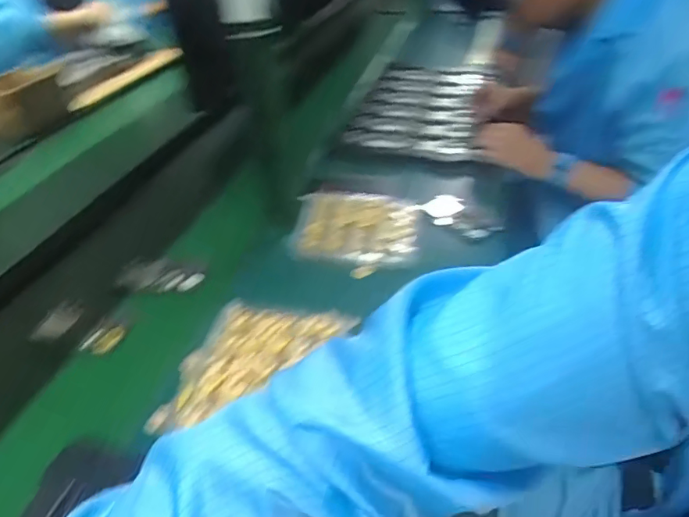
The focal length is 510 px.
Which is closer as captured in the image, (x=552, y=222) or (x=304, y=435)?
(x=304, y=435)

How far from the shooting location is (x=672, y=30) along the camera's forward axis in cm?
65.8

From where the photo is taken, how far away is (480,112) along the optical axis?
1.102 meters

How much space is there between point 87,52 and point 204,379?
49.48 inches

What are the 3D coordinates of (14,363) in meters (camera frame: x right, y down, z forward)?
(-0.638, 0.203, 0.987)

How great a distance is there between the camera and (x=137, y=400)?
677mm

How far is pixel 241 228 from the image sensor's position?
0.864 meters

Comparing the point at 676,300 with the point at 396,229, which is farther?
the point at 396,229

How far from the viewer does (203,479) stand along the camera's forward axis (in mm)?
240

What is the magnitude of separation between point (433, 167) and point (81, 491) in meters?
0.717

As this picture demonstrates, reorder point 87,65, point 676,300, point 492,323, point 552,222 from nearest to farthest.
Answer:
point 676,300 < point 492,323 < point 552,222 < point 87,65

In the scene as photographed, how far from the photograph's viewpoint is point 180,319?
26.83 inches

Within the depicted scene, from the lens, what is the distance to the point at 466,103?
115.2cm

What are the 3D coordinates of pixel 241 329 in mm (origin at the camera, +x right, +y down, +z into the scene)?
(-110, 76, 545)

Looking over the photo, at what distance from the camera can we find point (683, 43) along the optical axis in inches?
25.91

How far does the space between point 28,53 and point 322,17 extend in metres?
1.191

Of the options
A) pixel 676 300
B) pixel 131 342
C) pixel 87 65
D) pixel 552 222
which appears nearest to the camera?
pixel 676 300

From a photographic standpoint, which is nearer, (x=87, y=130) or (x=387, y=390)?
(x=387, y=390)

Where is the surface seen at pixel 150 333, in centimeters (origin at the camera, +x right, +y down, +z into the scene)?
(-25.3, 9.7, 66.4)

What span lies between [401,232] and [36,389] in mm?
803

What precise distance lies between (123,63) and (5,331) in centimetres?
81.6

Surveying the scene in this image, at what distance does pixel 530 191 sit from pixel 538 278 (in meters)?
0.690

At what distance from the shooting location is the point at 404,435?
9.07 inches
